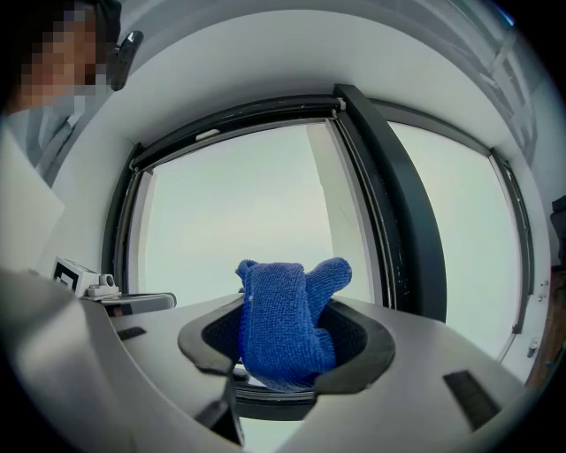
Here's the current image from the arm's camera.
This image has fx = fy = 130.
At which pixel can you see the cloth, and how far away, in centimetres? (283, 324), 5.3 cm
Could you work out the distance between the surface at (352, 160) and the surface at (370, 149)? 5.2 cm
